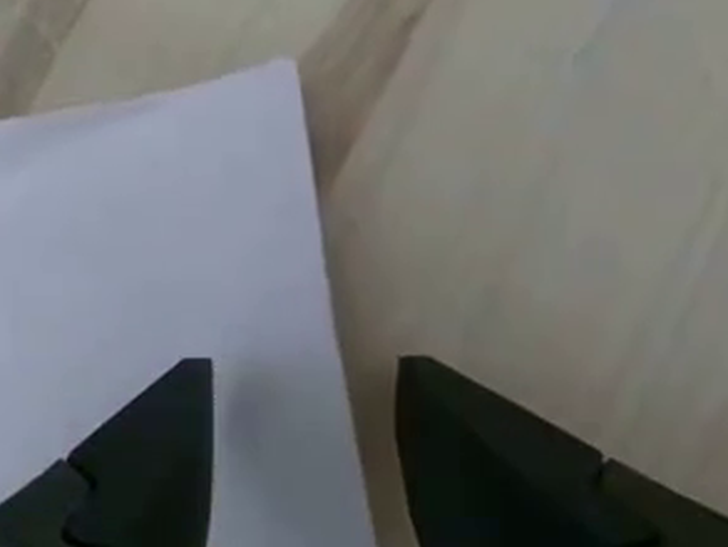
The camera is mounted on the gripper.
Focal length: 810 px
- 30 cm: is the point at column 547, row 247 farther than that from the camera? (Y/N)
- N.
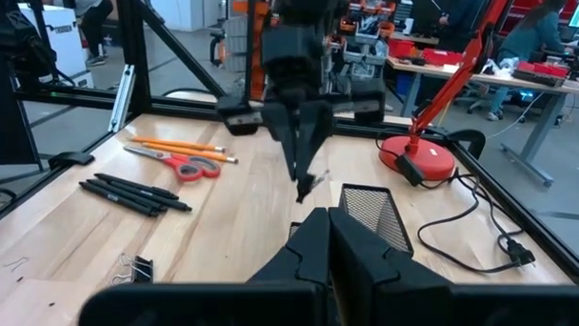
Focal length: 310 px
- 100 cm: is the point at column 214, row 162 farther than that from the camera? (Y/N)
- N.
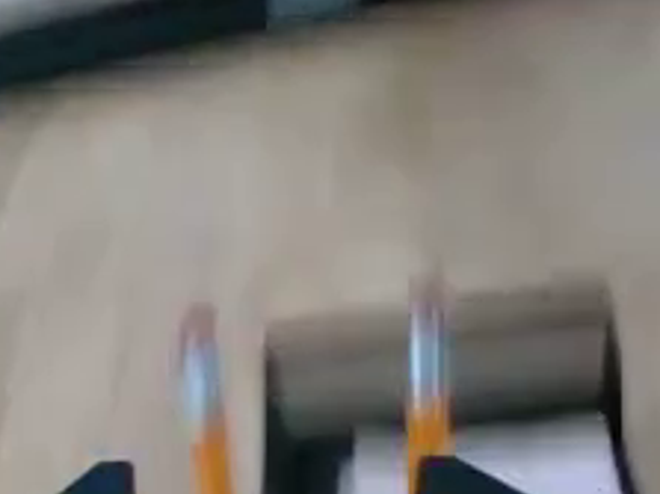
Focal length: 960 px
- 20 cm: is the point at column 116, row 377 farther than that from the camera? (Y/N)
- Y.
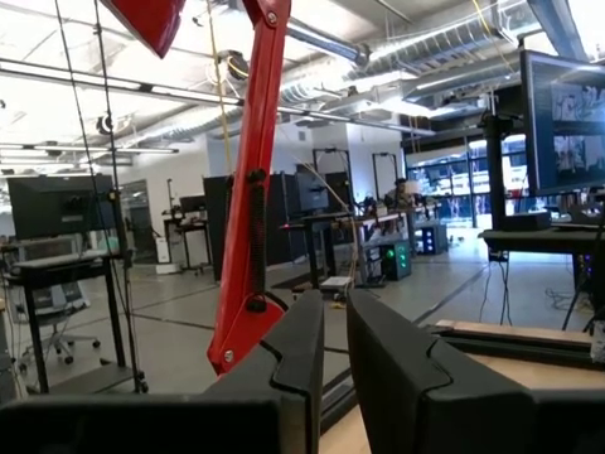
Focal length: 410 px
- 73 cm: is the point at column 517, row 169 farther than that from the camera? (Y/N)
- Y.
